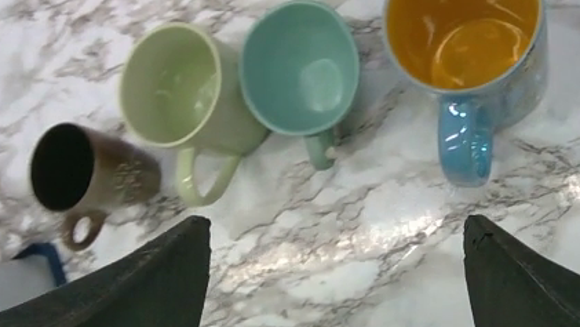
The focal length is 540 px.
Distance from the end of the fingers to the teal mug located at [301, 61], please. 29.0 cm
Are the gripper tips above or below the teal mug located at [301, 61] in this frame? below
